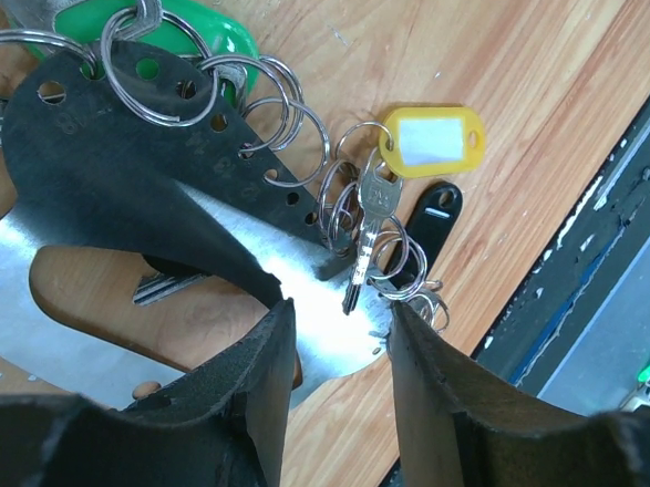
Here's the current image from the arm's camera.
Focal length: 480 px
Tell me how far into the scene the surface at 210,9 sits, measured from the camera. Report lengths in cm. Tell me briefly. Roughly 10.1 centimetres from the viewpoint.
Estimate the camera's range to the surface at 484,317. Report lengths in cm. Tell me briefly. Roughly 24.7 centimetres.
please estimate depth for the surface at 21,317
Report lengths in cm. Answer in a sentence. I'd say 11.3 centimetres.
Could you work out the distance between the surface at 181,156 and the surface at 383,408? Report lengths in cm. Tell me briefly. Best guess: 17.1 centimetres.
What distance is the surface at 383,408 from the camera at? Report lengths in cm. Tell me briefly. 23.1 centimetres from the camera.
For my depth test, please say which of the surface at 441,138 and the surface at 103,366 is the farther object. Answer in a sentence. That's the surface at 441,138.
From the camera, how far is the surface at 181,156? Report lengths in cm. Tell me briefly. 10.7 centimetres.
